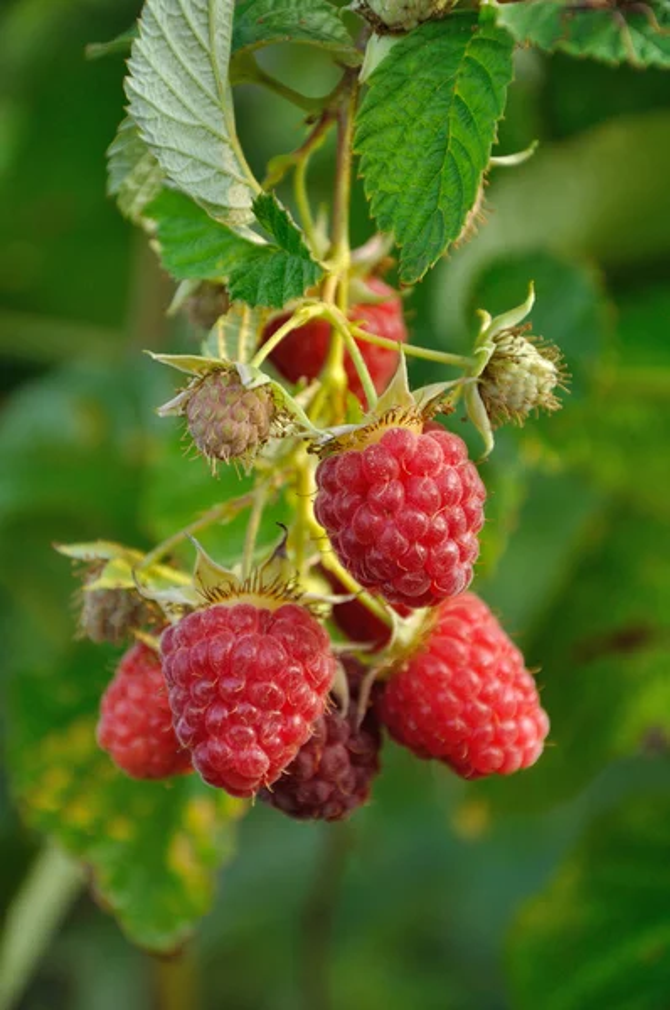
How far does pixel (436, 79) lie from the point of view of this shot, in cm? Reply in plain English.
22.4 cm, roughly.
Compute the depth of the raspberry at (246, 689) in camera coordinates. Use cm. Reply in plain English.
Roughly 23.1 cm from the viewpoint.
How far is the raspberry stem at (414, 349) from where the picture was taken, in cm? Reply in plain English.
The camera is 23.3 cm from the raspberry stem at (414, 349).
